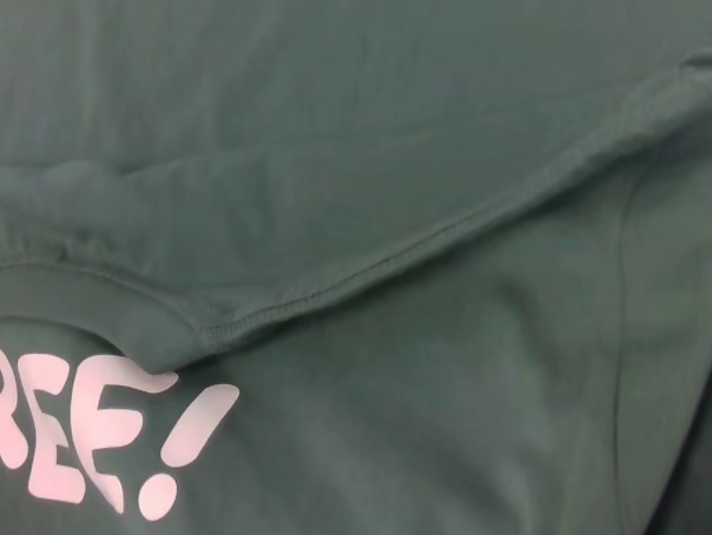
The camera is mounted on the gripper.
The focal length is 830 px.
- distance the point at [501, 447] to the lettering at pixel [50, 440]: 16 cm
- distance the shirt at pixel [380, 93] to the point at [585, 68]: 7 cm
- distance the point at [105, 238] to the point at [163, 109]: 6 cm
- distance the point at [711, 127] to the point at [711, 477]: 10 cm
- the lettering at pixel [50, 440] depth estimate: 30 cm
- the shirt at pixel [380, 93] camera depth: 30 cm
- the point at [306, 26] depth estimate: 33 cm
